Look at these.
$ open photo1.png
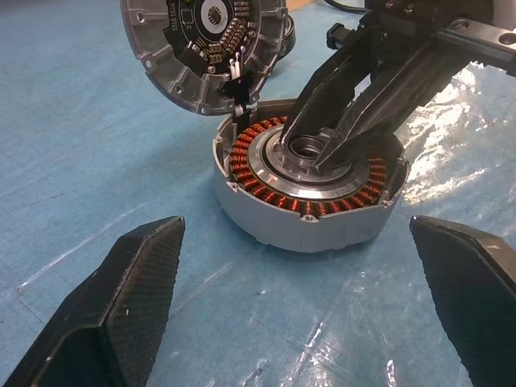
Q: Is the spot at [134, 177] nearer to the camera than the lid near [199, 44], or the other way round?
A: lid near [199, 44]
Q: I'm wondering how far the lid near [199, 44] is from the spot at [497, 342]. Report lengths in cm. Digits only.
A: 15.6
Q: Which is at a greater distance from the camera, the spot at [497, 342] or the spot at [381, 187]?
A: spot at [381, 187]
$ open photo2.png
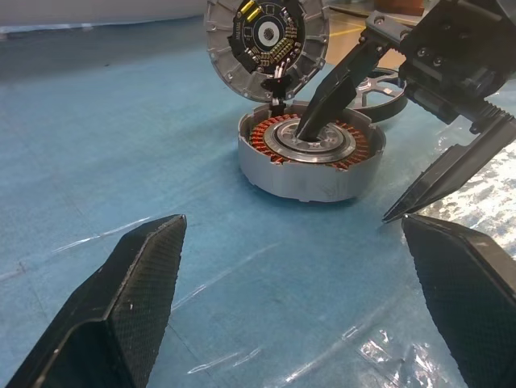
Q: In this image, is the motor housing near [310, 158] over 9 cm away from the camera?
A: Yes
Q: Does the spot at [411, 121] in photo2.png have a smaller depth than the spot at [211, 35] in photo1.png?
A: No
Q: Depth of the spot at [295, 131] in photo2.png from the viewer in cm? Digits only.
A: 20.9
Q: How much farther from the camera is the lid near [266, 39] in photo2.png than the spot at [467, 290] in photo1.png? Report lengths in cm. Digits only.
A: 14.6
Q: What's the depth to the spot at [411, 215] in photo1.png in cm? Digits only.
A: 17.9
